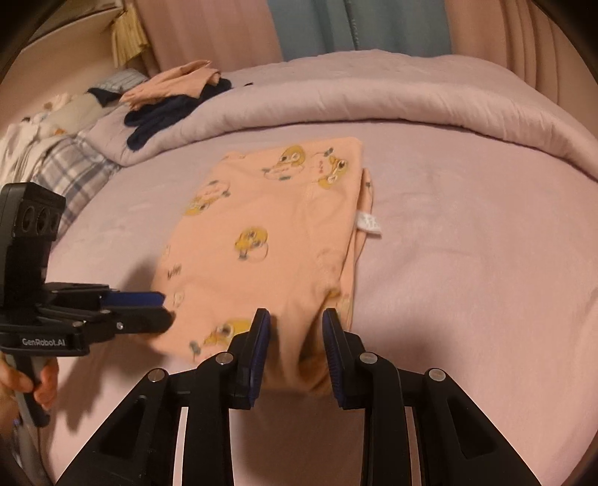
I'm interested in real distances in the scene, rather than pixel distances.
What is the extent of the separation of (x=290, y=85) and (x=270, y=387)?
428 mm

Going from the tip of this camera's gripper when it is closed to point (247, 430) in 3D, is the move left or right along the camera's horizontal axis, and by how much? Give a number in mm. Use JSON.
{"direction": "left", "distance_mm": 28}

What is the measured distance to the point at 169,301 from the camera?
13.7 cm

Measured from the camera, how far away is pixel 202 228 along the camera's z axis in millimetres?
166

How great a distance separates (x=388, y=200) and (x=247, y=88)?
41.5 centimetres

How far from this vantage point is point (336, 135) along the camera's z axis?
0.291 metres

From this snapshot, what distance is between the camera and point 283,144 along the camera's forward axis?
306mm

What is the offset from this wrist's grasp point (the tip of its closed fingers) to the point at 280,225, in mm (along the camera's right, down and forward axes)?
(-12, -56, 19)

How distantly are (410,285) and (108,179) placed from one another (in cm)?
86.4

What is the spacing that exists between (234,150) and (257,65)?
859 mm

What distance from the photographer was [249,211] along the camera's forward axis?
16.5 cm

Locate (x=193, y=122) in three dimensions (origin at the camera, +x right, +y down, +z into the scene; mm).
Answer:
(-230, -296, 408)

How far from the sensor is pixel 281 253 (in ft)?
0.443

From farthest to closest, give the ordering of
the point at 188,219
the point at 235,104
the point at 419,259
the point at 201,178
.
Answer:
the point at 235,104, the point at 201,178, the point at 188,219, the point at 419,259

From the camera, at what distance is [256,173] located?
0.202 m

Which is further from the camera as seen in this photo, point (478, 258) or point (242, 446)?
point (478, 258)

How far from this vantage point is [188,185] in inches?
11.66

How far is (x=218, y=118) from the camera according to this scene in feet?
1.253

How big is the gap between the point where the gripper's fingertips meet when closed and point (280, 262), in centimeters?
3.5

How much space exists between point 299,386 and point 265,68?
103.7 centimetres

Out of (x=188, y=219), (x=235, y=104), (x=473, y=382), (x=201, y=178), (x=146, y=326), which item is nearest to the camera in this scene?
(x=473, y=382)

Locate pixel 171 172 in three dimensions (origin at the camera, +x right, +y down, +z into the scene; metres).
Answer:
(-0.237, -0.158, 0.364)

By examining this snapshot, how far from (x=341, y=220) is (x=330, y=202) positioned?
0.018m

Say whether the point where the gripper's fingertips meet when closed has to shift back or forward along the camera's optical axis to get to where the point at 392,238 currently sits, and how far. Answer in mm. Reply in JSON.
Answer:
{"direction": "forward", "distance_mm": 29}

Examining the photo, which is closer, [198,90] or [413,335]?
[413,335]

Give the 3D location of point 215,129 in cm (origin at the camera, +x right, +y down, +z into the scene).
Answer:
(-17.1, -26.4, 40.4)

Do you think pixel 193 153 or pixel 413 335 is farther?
pixel 193 153
